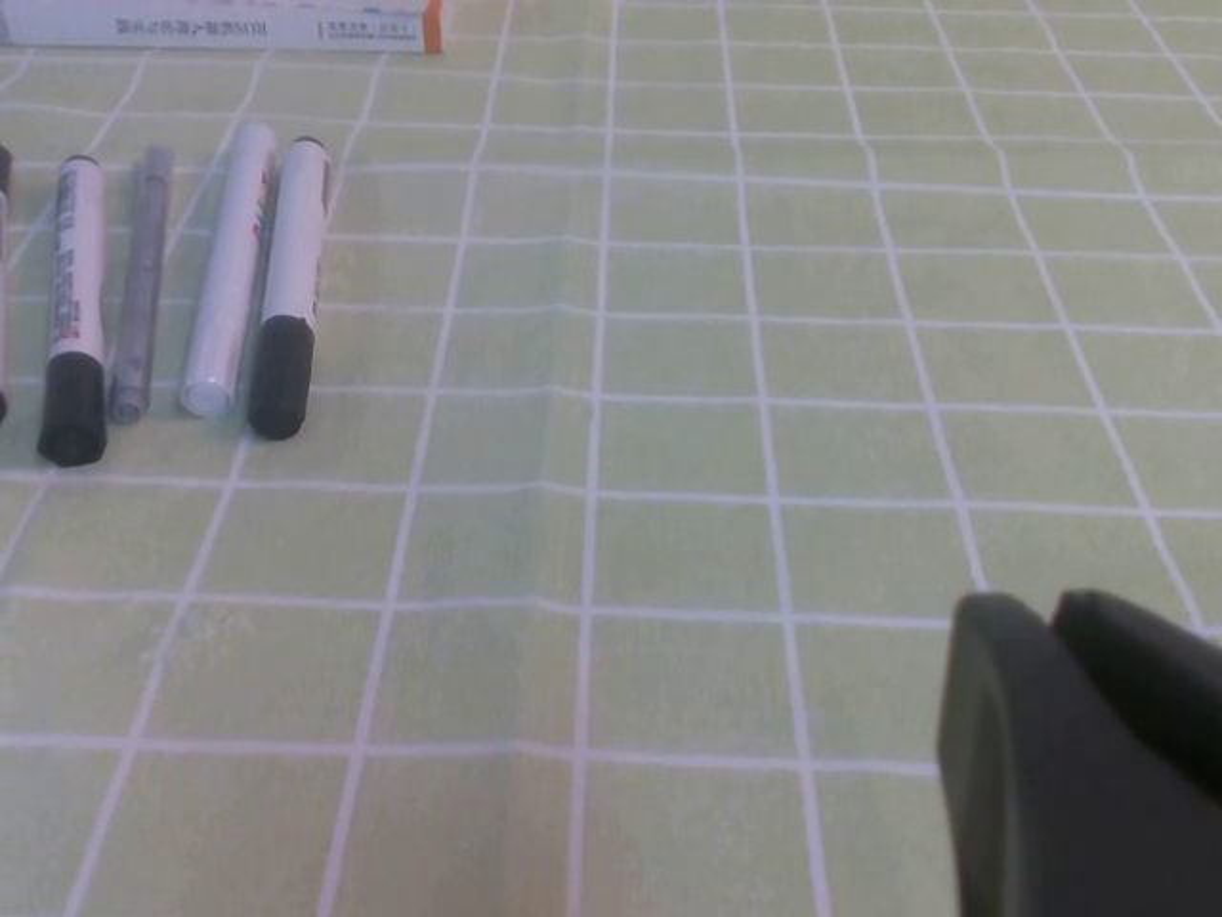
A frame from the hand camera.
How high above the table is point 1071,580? 0.000 m
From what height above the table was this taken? 0.212 m
